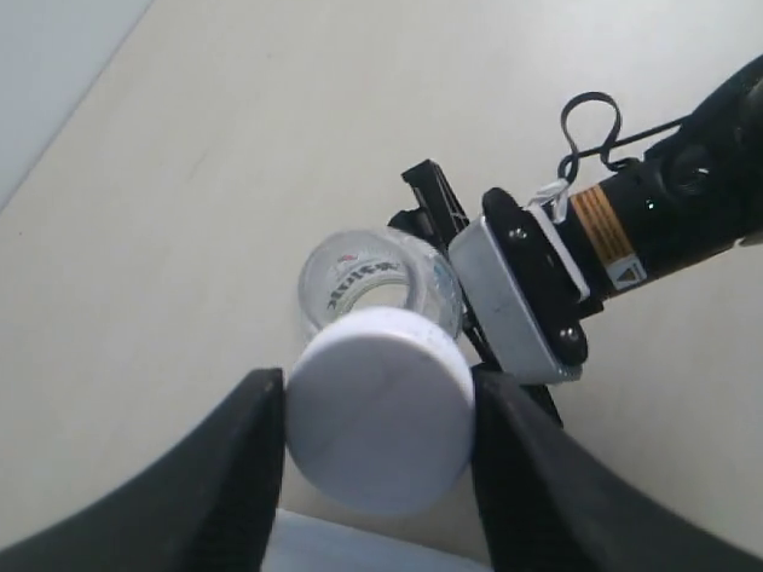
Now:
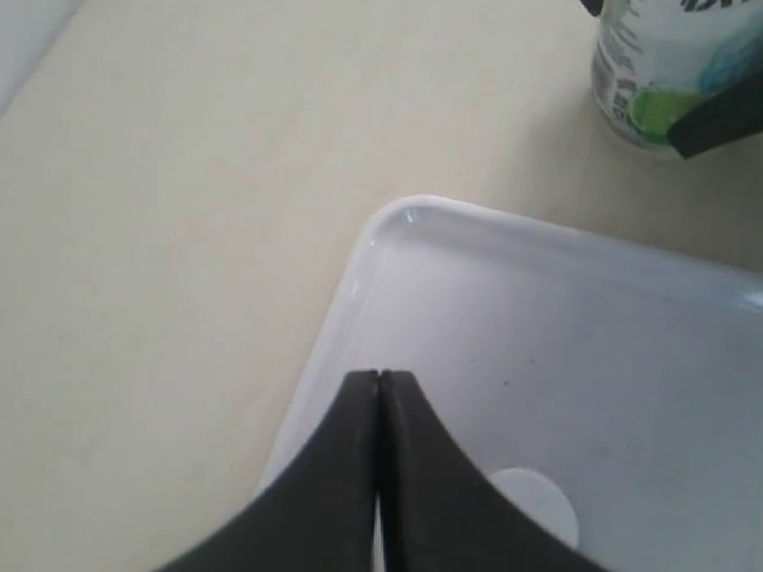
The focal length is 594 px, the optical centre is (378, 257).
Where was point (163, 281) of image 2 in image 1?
out of view
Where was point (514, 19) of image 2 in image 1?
[295, 328]
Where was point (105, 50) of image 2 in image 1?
out of view
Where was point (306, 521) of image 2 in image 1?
on the gripper
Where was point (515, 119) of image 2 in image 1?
hidden
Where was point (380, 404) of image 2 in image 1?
on the gripper
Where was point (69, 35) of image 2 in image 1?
out of view
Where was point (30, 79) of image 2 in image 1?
out of view
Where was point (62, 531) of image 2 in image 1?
out of view
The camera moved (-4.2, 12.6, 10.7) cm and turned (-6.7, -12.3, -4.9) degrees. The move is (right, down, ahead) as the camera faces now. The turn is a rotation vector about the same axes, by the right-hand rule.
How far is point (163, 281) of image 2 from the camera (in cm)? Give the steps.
Match in image 1: out of view, so can't triangulate
Depth ≈ 31.9 cm
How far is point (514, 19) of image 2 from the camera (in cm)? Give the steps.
Match in image 1: (295, 328)
Lens distortion: small
Without the rotation = (295, 328) rotated by (6.7, 12.3, 4.9) degrees = (421, 256)
Disparity in y = 256 − 19 = 237 px
Pixels from centre = 256 − 257 = -1 px
Depth = (focal length × move down − pixels from centre × move ahead) / disparity = (594 × 12.6 − (-1) × 10.7) / 237 = (7484.4 − (-10.7)) / 237 = 7495.1 / 237 = 31.6 cm
